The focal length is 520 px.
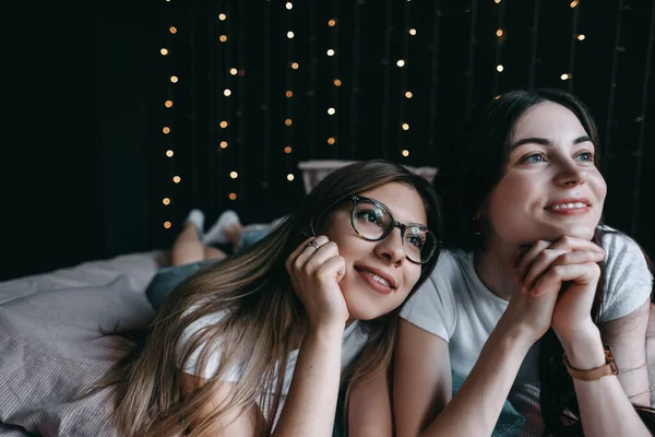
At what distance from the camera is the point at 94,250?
3.59m

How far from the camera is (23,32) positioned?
3523 millimetres

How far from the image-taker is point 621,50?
2.38 meters

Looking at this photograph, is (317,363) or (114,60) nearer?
(317,363)

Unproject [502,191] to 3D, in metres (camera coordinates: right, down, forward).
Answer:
(0.38, -0.06, 1.12)

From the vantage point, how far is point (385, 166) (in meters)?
1.17

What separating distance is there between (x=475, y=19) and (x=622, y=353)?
200 centimetres

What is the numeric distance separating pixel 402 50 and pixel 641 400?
7.09 feet

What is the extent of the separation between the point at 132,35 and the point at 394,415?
125 inches

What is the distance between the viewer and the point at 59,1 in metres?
3.47

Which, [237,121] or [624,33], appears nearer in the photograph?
[624,33]

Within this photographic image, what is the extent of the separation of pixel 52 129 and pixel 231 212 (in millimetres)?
1511

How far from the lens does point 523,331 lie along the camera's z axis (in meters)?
1.02

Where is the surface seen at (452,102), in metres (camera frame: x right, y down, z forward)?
(0.66, -0.62, 2.75)

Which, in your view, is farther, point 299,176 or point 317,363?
point 299,176

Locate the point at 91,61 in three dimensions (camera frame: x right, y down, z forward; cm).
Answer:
(-154, -102, 337)

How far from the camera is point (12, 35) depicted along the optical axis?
350 centimetres

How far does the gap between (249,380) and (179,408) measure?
5.5 inches

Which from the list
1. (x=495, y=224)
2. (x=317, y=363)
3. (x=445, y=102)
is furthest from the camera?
(x=445, y=102)

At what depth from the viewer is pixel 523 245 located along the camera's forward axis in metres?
1.11

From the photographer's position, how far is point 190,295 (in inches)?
45.4

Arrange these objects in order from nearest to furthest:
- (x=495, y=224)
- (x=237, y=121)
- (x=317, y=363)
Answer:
(x=317, y=363) < (x=495, y=224) < (x=237, y=121)

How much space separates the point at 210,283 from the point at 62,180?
299cm
